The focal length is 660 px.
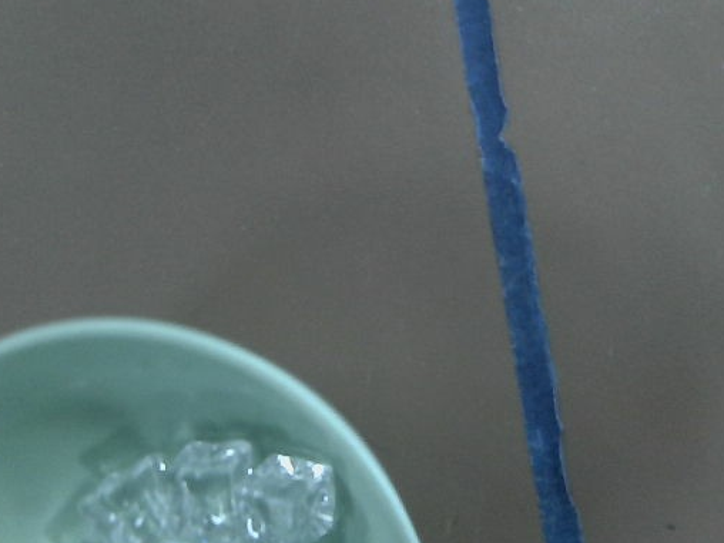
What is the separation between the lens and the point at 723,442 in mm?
168

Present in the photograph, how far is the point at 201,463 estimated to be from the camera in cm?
17.3

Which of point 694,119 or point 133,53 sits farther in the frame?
point 133,53

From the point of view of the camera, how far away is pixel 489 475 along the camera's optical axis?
0.175 m

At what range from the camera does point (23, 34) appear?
197mm

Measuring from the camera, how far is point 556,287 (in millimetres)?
175

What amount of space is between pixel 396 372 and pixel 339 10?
10.2cm

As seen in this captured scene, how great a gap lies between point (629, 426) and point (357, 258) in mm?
84

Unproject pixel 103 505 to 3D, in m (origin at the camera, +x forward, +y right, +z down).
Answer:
(0.174, -0.068, 0.062)

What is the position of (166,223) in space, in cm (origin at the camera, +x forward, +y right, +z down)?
(18.9, -5.6, -1.4)

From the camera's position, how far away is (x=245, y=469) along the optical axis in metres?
0.173

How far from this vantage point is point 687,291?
171 millimetres

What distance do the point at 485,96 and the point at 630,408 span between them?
92 millimetres

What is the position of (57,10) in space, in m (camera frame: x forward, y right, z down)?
(0.196, -0.090, -0.077)

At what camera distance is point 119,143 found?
192mm

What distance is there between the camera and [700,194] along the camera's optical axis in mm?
171

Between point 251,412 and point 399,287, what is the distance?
52mm

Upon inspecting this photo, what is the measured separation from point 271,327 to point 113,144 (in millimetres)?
71

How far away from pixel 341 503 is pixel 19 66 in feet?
0.516

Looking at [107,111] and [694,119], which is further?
[107,111]
